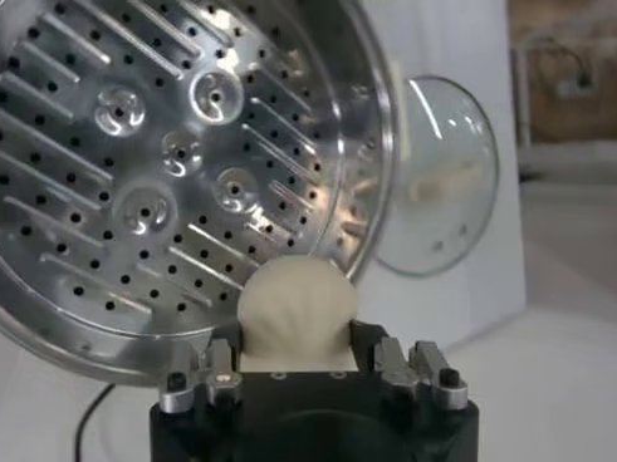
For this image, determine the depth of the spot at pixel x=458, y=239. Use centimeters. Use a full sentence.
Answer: The scene depth at the spot at pixel x=458, y=239 is 65.8 centimetres.
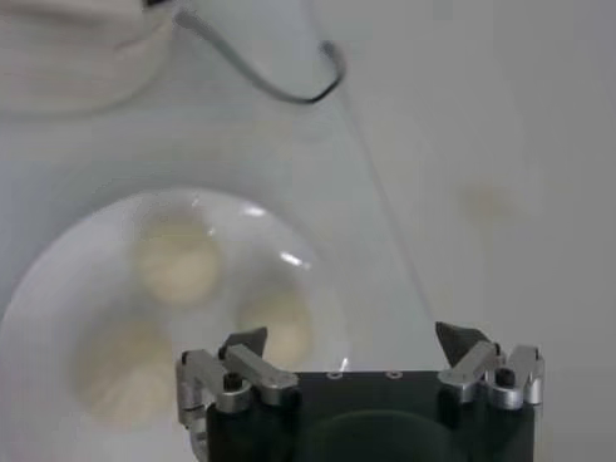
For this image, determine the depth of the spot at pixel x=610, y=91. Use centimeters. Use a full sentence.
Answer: The scene depth at the spot at pixel x=610, y=91 is 37.0 centimetres.
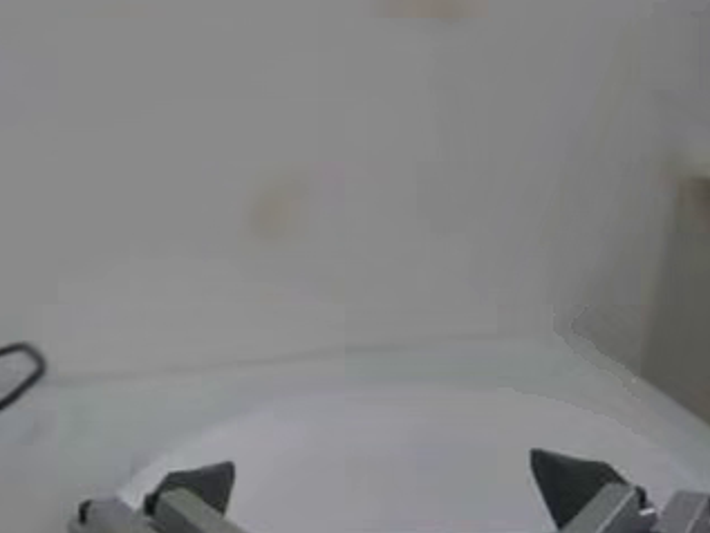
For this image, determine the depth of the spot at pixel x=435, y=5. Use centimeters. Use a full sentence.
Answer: The scene depth at the spot at pixel x=435, y=5 is 65.6 centimetres.
